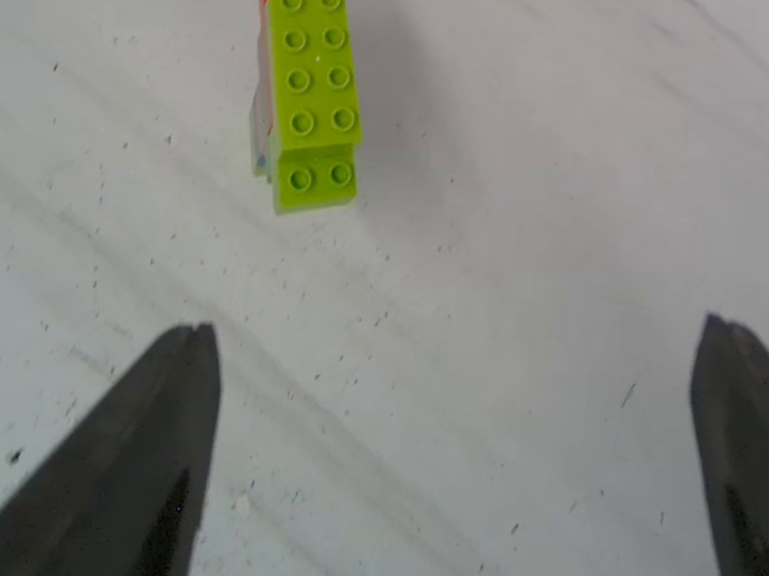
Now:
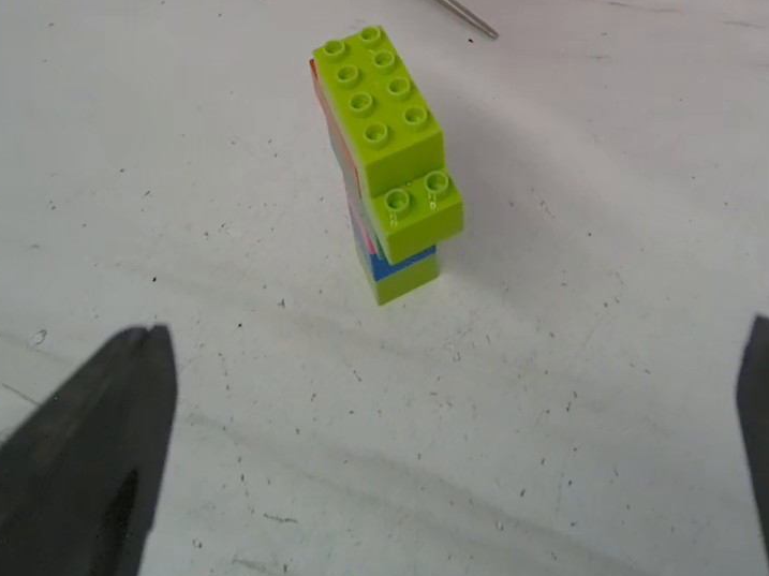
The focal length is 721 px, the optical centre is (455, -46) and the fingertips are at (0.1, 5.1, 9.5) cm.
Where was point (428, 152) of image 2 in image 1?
[341, 158]
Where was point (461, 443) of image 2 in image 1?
[283, 320]
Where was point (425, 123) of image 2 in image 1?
[348, 128]
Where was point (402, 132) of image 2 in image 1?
[325, 129]
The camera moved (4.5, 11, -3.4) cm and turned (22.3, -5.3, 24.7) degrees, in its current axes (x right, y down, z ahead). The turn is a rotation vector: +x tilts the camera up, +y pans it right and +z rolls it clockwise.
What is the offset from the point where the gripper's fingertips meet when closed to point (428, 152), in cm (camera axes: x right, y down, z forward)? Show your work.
Match in image 1: (341, 158)
Lens distortion: small
Without the rotation = (341, 158) rotated by (-22.3, 5.3, -24.7) degrees = (575, 531)
Shift in y = 531 − 152 = 379 px
Pixels from centre = 531 − (-46) = 577 px
Depth = (focal length × move down − pixels from centre × move ahead) ÷ shift = (721 × 11 − 577 × (-3.4)) ÷ 379 = (7931 − (-1961.8)) ÷ 379 = 9892.8 ÷ 379 = 26.1 cm
Right of the camera ≈ -1.0 cm
Down from the camera ≈ 6.7 cm
Offset = (right, down, depth) − fingertips = (-1.0, 6.7, 26.1) − (0.1, 5.1, 9.5) = (-1.1, 1.6, 16.6) cm
Between the fingers? no
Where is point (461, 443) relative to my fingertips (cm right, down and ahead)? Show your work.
Match in image 1: (283, 320)
Lens distortion: small
Without the rotation = (283, 320) rotated by (-22.3, 5.3, -24.7) degrees = (604, 820)
Shift in y = 820 − 443 = 377 px
Pixels from centre = 820 − (-46) = 866 px
Depth = (focal length × move down − pixels from centre × move ahead) ÷ shift = (721 × 11 − 866 × (-3.4)) ÷ 377 = (7931 − (-2944.4)) ÷ 377 = 10875.4 ÷ 377 = 28.8 cm
Right of the camera ≈ 0.3 cm
Down from the camera ≈ 18.2 cm
Offset = (right, down, depth) − fingertips = (0.3, 18.2, 28.8) − (0.1, 5.1, 9.5) = (0.2, 13.1, 19.3) cm
Between the fingers? no
